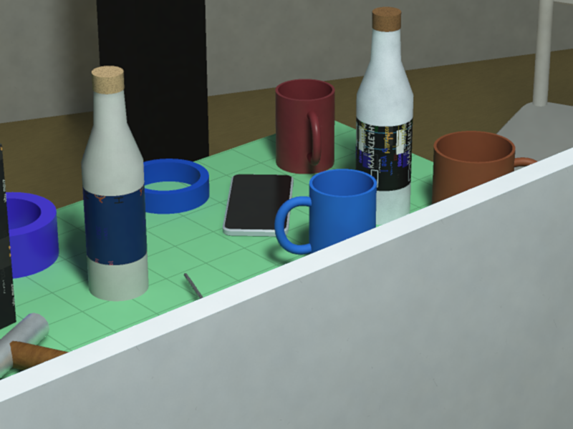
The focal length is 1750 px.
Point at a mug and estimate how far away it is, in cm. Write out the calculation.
Pixel: (332, 209)
Edge pixels: (274, 229), (376, 188)
Apparent size = sqrt((376 - 274)^2 + (229 - 188)^2) = 110 px
Actual size ≈ 11.0 cm
Distance = focal length * actual size / apparent size = 1750 * 11.0 / 110 = 175.0 cm
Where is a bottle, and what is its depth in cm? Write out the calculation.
Pixel: (114, 196)
Edge pixels: (106, 66), (120, 300)
Apparent size = sqrt((120 - 106)^2 + (300 - 66)^2) = 234 px
Actual size ≈ 23.6 cm
Distance = focal length * actual size / apparent size = 1750 * 23.6 / 234 = 176.5 cm
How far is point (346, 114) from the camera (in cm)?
452.3
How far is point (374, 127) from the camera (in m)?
1.834
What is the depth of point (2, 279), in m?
1.660
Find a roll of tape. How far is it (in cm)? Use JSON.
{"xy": [175, 196], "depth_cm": 190.0}
